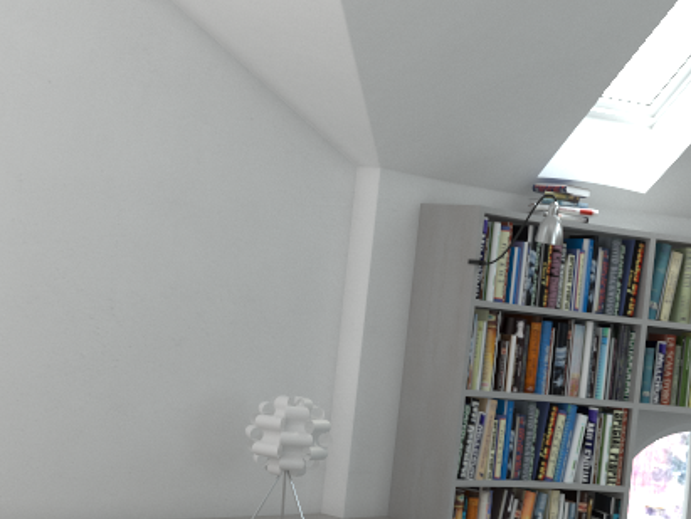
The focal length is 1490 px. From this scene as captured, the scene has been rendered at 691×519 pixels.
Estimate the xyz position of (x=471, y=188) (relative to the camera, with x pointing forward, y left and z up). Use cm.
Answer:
(664, -56, 32)

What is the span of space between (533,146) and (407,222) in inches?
25.5

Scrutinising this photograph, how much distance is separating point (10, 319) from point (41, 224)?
1.14ft

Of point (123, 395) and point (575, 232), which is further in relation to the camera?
point (575, 232)

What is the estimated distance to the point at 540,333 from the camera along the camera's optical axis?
6.51 meters

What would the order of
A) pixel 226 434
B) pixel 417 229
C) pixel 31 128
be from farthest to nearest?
pixel 417 229 > pixel 226 434 > pixel 31 128

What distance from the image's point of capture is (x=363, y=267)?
627 cm

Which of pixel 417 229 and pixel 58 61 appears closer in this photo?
pixel 58 61

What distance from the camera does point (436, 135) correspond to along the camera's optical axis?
6151 mm

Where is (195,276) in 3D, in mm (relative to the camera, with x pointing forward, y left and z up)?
(5744, 570, -65)

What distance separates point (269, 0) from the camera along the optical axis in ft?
17.4

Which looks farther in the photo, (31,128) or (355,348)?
(355,348)

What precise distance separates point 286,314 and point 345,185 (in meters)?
0.62

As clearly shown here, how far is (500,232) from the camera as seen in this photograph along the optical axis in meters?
6.32

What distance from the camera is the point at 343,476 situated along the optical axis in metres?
6.23

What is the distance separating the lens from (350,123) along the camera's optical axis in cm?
597

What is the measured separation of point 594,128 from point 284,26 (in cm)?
194

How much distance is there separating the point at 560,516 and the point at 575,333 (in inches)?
32.3

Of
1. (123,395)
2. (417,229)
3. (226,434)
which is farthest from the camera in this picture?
(417,229)

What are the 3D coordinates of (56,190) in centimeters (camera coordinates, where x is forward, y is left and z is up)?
(528, 101, 24)

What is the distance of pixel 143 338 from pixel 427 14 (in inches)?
62.5

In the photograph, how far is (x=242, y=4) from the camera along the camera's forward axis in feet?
17.7

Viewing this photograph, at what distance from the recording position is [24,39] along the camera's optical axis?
5154 millimetres
